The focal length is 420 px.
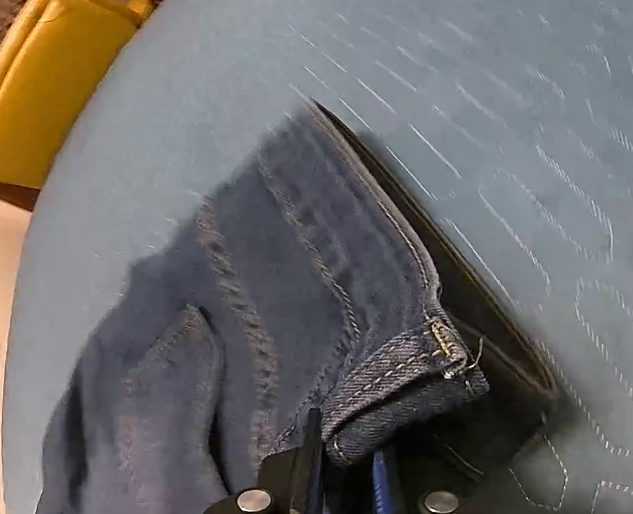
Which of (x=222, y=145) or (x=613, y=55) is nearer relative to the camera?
(x=613, y=55)

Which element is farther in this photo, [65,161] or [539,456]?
[65,161]

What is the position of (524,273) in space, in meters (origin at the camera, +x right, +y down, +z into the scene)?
(0.086, 0.005, 0.158)

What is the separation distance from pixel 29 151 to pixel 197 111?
1.424 m

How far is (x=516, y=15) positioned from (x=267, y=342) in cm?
25.0

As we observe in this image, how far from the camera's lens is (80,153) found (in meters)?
0.959

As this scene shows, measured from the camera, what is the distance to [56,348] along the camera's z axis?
0.554 metres

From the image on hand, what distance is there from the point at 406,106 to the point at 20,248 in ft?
8.707

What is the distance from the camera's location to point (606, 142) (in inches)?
5.94

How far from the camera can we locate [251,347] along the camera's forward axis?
22.3 centimetres

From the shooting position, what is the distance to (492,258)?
169 mm

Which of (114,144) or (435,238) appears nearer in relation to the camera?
(435,238)

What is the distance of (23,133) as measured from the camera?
1303 mm

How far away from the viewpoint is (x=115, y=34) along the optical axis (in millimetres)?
1275

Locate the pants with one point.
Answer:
[276, 291]

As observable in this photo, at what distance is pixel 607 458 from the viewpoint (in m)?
0.109

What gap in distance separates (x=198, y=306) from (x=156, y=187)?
0.238 metres

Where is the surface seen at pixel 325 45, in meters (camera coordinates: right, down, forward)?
(0.005, -0.185, 0.329)
